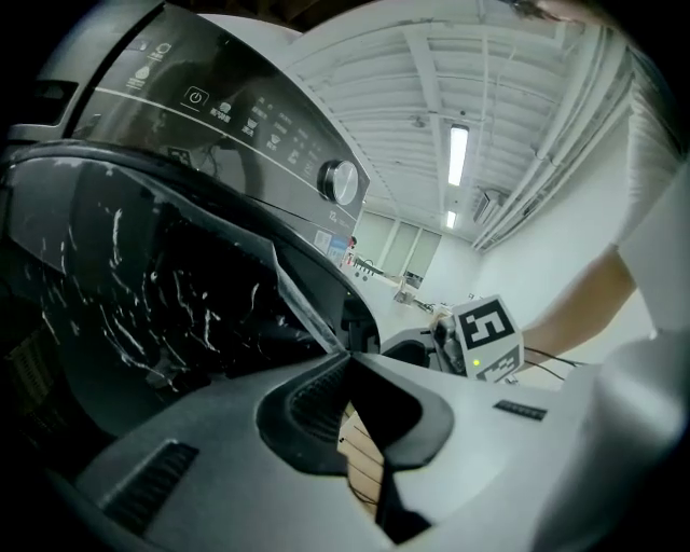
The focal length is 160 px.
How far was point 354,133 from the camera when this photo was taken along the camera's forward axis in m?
2.362

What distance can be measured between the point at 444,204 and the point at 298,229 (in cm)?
441.8

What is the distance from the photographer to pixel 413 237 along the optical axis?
17.301ft

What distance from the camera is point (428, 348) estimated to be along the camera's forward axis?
0.191 meters

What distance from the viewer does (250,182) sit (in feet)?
0.422

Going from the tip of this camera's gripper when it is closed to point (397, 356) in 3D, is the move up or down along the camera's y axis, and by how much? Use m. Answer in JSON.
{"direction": "down", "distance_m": 0.064}

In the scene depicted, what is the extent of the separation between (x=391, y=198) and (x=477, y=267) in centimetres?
347.5

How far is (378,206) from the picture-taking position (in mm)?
5426

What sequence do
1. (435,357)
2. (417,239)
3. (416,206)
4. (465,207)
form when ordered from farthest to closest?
(417,239) → (416,206) → (465,207) → (435,357)

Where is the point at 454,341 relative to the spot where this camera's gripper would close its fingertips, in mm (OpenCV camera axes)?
(118, 24, 56)

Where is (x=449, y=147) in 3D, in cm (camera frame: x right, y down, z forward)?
(133.8, -170.2, 162.1)

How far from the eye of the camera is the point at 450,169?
1.841 m

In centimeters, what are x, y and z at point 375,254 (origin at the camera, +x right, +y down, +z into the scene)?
(101.7, -75.3, 585.8)

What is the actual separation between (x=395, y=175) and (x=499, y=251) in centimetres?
332.6

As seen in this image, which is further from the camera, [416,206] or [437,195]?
[416,206]

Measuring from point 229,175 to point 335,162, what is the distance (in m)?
0.144

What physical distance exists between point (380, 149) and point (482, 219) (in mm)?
2626

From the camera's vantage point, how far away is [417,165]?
262.7cm

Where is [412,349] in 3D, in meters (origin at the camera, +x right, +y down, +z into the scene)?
(0.090, 0.104, 0.208)

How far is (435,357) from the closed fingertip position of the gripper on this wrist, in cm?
13.0

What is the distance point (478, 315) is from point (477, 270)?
5792mm

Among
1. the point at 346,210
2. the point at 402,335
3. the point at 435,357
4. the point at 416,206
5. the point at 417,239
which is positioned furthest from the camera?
the point at 417,239

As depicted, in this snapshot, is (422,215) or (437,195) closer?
(437,195)

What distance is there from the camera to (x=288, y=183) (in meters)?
0.161

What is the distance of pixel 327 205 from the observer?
0.227m

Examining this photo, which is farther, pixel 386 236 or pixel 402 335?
pixel 386 236

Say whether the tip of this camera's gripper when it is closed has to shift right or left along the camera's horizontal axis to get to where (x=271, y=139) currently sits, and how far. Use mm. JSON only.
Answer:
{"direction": "left", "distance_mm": 82}
